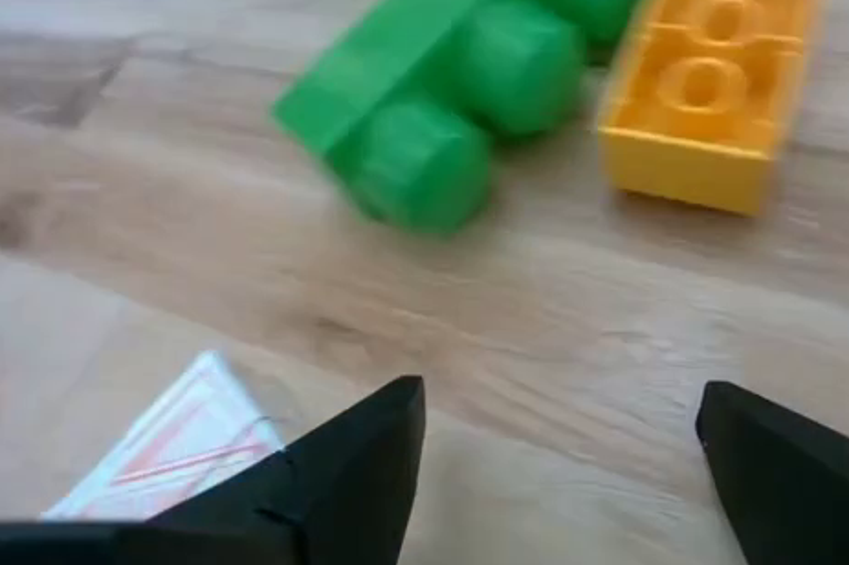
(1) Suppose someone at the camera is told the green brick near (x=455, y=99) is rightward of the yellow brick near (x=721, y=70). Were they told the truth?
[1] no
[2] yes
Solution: 1
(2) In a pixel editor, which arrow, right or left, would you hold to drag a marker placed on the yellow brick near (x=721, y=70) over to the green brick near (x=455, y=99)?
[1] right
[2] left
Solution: 2
